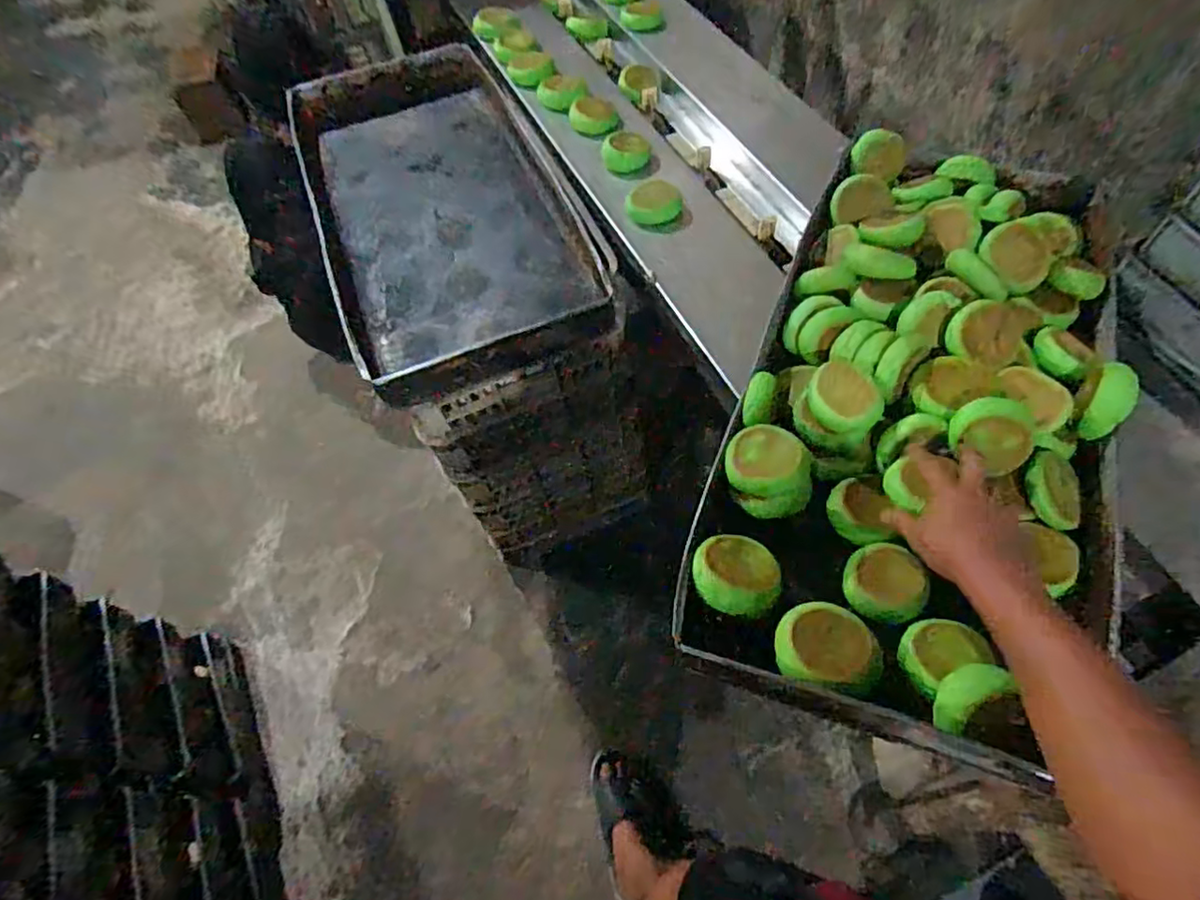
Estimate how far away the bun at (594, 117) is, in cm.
112.2
